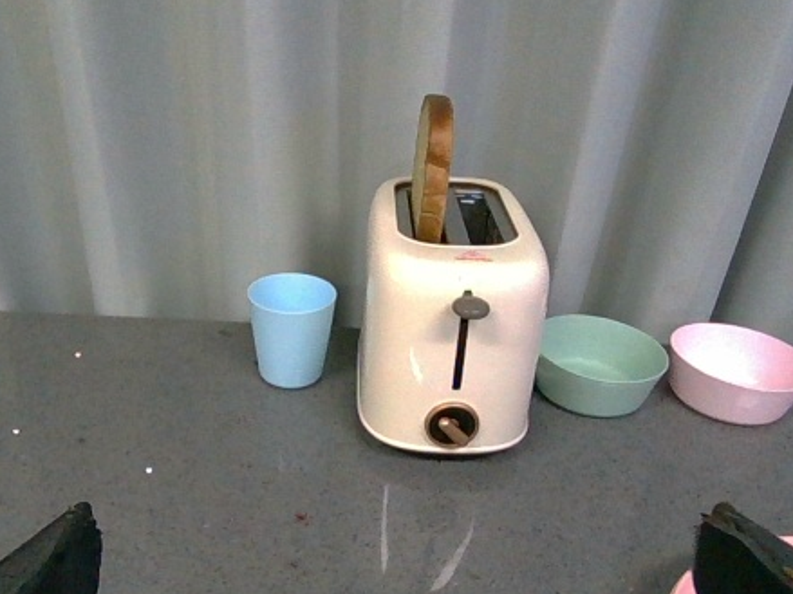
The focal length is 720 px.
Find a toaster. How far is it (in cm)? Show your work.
Pixel: (457, 306)
Edge pixels: (365, 309), (542, 323)
Size in the image = √((542 - 365)² + (323 - 309)²) = 178 px
Actual size ≈ 12.6 cm
Depth = focal length · actual size / size in the image = 720 · 12.6 / 178 = 51.0 cm
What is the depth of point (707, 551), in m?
0.097
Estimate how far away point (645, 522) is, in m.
0.518
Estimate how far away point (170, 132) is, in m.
0.693
